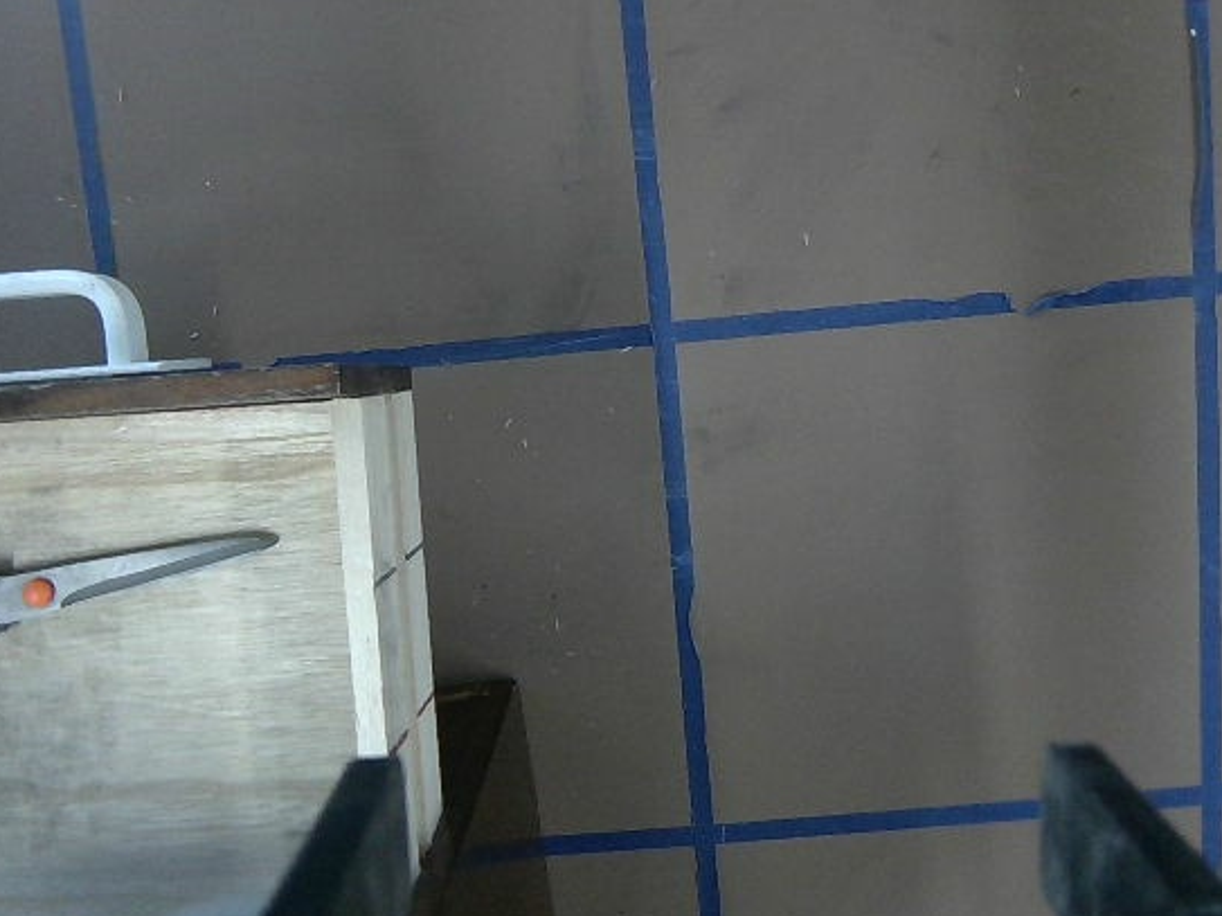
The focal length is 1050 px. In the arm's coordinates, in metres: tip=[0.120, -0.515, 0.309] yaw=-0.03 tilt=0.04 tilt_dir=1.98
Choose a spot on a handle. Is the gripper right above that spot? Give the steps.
Handle: pixel (118, 304)
Where the gripper would land: (683, 471)
Error right in the image: about -0.173 m
Error up in the image: about 0.078 m
Image right, in the arm's axes = (cos(yaw), sin(yaw)) = (cos(-0.03), sin(-0.03)) = (1.000, -0.030)
Image up, in the arm's axes = (-sin(yaw), cos(yaw)) = (0.030, 1.000)
Move = error right * image right + error up * image up = -0.173 * (1.000, -0.030) + 0.078 * (0.030, 1.000) = (-0.171, 0.083) m
New position = tip + move = (0.120, -0.515) + (-0.171, 0.083) = (-0.051, -0.432) m
Distance to move = sqrt((-0.171)^2 + 0.083^2) = 0.190 m
Lined up (within 0.02 m)? 0.190 >= 0.02, so no
